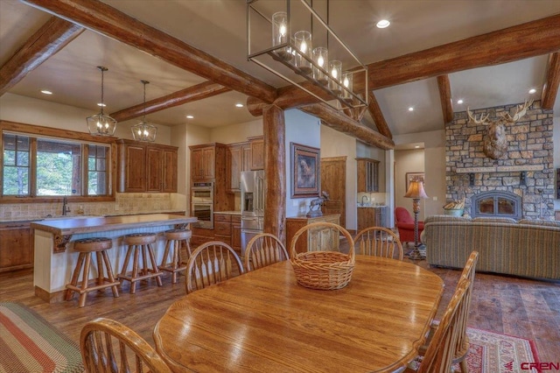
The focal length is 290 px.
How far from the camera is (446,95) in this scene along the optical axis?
667cm

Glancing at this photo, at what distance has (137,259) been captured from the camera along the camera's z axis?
389 cm

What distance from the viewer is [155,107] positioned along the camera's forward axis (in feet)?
17.8

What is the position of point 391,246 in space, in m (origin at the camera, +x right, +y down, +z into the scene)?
(0.94, 0.51, 2.49)

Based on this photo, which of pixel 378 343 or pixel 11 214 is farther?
pixel 11 214

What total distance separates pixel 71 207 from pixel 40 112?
5.88 ft

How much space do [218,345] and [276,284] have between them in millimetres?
692

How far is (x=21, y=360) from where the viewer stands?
226cm

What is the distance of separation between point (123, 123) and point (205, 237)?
120 inches

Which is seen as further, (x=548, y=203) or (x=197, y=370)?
(x=548, y=203)

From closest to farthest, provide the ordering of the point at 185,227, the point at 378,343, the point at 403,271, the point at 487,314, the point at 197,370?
the point at 197,370
the point at 378,343
the point at 403,271
the point at 487,314
the point at 185,227

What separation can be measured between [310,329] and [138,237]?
3.33 m

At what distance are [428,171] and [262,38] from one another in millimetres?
7300

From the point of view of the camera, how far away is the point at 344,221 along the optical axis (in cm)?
862

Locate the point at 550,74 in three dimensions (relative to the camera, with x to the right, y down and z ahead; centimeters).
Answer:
(530, -218, 577)

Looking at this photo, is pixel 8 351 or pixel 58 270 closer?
pixel 8 351

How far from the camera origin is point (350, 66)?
3.92 meters

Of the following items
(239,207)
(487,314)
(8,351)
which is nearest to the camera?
(8,351)

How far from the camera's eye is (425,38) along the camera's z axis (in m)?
3.16

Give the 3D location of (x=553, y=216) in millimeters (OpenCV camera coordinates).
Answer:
(6484, 716, 6984)

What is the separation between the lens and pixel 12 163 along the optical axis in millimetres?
4984

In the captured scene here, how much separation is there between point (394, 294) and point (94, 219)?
13.9 ft

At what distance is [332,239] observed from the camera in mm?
5387
